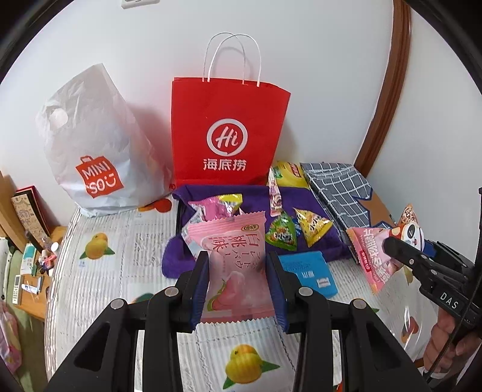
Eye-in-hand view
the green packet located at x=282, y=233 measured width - 57 millimetres
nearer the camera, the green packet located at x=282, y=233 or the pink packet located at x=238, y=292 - The pink packet
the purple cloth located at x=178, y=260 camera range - 273 millimetres
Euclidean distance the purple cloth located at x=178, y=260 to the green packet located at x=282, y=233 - 197 millimetres
